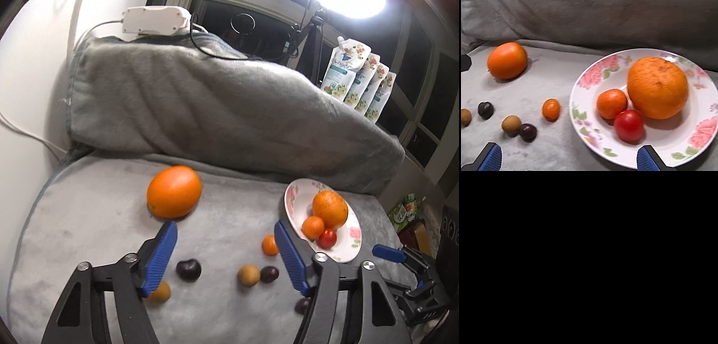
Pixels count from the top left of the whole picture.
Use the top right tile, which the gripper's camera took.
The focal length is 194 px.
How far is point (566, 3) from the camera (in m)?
0.284
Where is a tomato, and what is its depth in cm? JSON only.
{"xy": [629, 125], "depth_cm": 18.5}
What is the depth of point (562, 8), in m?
0.295
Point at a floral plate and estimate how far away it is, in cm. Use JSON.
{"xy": [589, 78], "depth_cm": 25.2}
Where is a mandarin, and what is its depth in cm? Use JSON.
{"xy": [611, 103], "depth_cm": 20.5}
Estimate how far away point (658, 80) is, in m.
0.175
